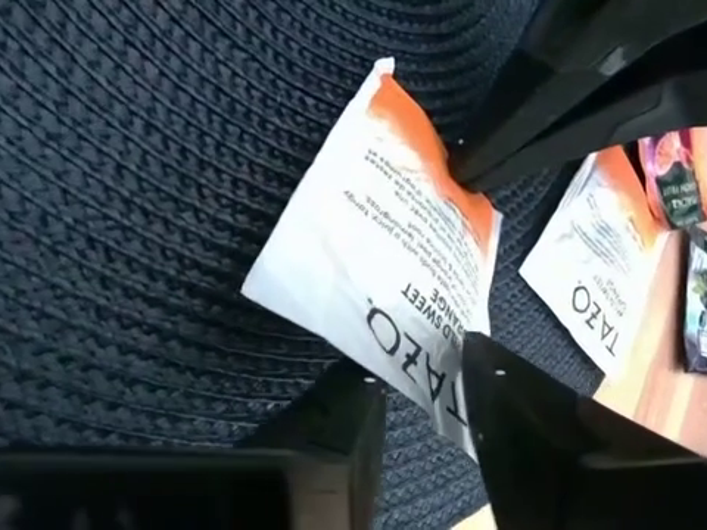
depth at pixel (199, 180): 10 cm
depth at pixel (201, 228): 10 cm
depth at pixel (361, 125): 11 cm
